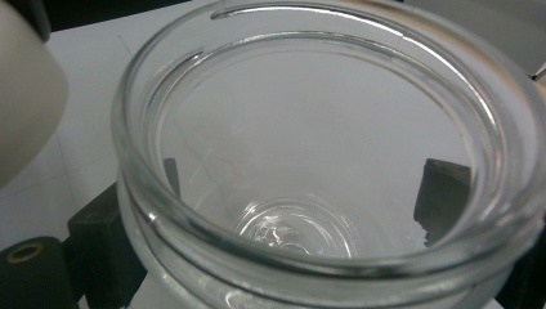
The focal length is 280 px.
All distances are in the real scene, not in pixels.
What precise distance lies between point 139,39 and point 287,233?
1.045ft

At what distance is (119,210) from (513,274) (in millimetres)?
96

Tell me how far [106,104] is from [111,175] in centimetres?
9.3

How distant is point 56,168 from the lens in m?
0.23

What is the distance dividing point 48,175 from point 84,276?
21.4cm

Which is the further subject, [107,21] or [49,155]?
[107,21]

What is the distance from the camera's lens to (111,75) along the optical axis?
30.9cm

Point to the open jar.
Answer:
(322, 160)

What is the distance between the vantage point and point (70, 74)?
1.011ft

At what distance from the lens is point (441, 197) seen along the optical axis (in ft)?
0.29

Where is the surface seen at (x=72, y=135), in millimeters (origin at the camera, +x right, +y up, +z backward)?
(-180, 17, -250)

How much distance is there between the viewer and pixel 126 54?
334 millimetres

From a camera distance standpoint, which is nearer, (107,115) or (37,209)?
(37,209)

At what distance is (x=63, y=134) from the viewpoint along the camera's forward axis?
0.825ft

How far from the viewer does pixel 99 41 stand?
0.35m

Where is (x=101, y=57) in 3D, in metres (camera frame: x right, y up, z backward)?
(-0.202, 0.114, -0.328)

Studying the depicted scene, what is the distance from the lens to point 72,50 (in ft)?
1.10

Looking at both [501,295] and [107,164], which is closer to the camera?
[501,295]
